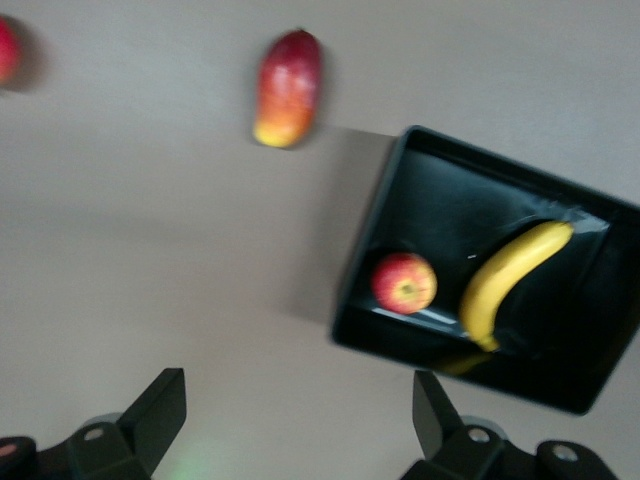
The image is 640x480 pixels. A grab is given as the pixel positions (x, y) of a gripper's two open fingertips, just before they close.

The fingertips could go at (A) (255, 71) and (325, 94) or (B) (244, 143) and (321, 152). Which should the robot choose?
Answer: A

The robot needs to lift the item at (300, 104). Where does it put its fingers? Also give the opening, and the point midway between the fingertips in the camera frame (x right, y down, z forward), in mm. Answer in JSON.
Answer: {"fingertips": [[249, 85], [327, 96]], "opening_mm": 84, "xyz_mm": [-37, -166, 418]}

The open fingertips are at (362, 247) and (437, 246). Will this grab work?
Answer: No

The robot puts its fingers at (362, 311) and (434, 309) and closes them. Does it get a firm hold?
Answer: No

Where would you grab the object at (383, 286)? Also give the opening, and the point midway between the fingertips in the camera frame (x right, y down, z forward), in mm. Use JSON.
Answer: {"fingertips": [[368, 295], [433, 261]], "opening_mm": 88, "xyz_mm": [93, 41, 469]}

